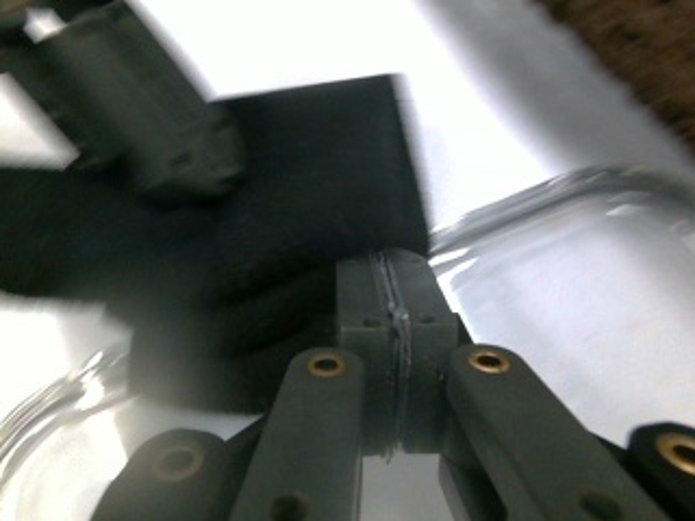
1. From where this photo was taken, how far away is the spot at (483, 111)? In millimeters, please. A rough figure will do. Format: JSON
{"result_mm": 147}
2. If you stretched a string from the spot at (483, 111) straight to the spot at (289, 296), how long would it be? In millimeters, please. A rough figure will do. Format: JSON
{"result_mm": 95}
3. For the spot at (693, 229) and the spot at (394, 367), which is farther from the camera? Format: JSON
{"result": "spot at (693, 229)"}
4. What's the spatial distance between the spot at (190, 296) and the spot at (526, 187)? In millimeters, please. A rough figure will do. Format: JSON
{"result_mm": 95}
